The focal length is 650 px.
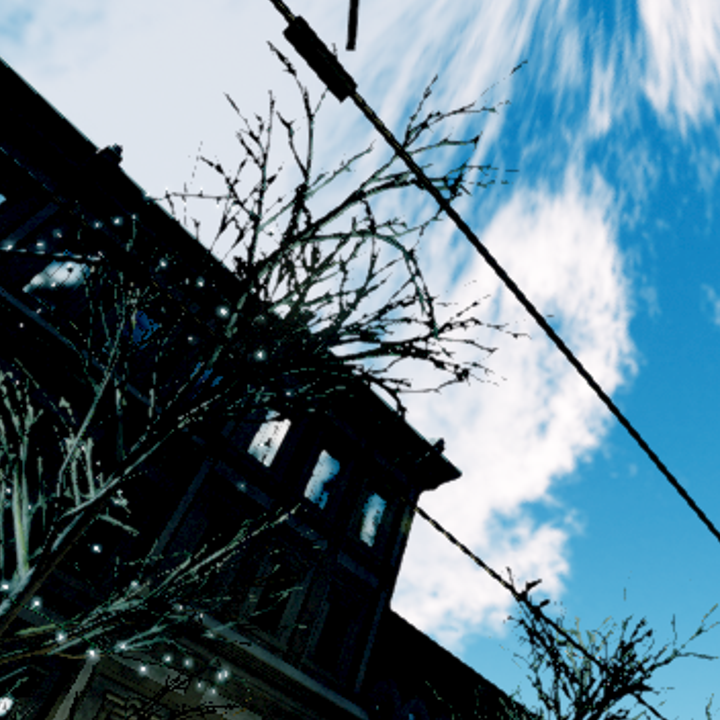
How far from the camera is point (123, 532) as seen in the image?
1187 centimetres

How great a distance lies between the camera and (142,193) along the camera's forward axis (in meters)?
14.4

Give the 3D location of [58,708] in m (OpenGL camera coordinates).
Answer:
(-4.21, -5.02, -9.64)

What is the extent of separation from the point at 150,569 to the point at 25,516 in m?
3.55

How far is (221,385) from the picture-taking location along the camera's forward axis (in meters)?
7.70

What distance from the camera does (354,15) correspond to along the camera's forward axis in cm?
202

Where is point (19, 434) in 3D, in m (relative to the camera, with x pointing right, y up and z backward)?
(-4.36, -1.04, -9.17)

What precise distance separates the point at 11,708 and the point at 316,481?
22.6 feet

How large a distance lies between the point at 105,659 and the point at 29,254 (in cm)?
916

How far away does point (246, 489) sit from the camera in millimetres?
13417

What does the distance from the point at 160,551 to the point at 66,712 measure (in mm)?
2733

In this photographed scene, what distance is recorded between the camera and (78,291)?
13.3 metres

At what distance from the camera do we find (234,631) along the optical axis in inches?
463

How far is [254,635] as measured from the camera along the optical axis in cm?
1225

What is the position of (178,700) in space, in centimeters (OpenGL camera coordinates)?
(-285, -558, -1074)

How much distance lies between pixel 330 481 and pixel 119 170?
7842mm

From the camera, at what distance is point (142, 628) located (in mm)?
10829
